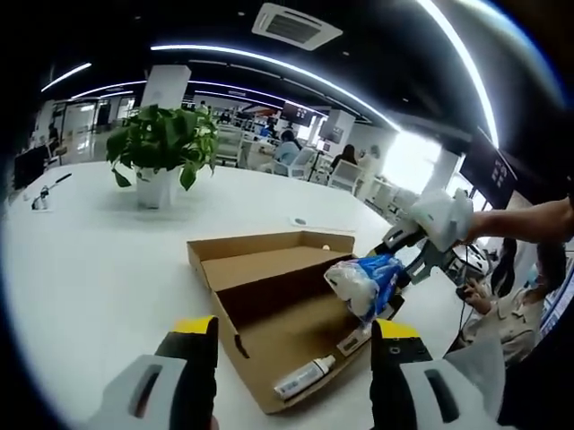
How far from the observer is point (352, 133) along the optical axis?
18.438ft

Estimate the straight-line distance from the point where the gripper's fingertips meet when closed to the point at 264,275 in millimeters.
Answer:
146

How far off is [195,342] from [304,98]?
678.5 centimetres

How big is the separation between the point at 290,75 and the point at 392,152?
3503 mm

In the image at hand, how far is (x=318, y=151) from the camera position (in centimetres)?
348.1

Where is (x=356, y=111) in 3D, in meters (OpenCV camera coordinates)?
(1.841, -3.699, 4.657)

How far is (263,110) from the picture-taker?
5.454 meters

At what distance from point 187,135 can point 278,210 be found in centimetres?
40.5

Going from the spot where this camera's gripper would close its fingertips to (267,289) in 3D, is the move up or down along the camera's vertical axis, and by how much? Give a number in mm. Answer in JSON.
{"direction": "down", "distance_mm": 33}

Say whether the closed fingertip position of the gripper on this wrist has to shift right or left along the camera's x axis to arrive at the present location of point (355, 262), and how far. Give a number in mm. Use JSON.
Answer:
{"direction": "right", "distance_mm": 85}

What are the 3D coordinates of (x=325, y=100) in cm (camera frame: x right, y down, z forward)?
(91.2, -412.7, 478.0)

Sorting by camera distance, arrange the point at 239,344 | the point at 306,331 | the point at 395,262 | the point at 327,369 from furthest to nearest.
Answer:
the point at 306,331
the point at 395,262
the point at 327,369
the point at 239,344

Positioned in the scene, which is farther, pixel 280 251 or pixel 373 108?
pixel 373 108

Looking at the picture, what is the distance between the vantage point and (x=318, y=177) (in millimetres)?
3421

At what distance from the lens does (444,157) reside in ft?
10.957

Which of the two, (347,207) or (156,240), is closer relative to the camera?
(156,240)

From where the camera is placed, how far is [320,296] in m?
0.376

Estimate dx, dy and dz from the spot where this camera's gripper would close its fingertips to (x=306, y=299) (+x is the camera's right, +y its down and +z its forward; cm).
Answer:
(2.3, 8.0, 23.0)

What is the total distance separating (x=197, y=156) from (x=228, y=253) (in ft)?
1.051

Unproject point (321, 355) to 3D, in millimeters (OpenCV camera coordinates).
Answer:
(41, 194, 254)

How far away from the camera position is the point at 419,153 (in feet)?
12.819

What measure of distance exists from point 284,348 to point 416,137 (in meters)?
5.646

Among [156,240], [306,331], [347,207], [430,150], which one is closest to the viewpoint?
[306,331]

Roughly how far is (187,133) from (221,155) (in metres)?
2.828

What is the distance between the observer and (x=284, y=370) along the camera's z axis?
217 mm

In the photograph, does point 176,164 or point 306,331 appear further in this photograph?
point 176,164

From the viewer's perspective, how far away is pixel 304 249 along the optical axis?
0.444 metres
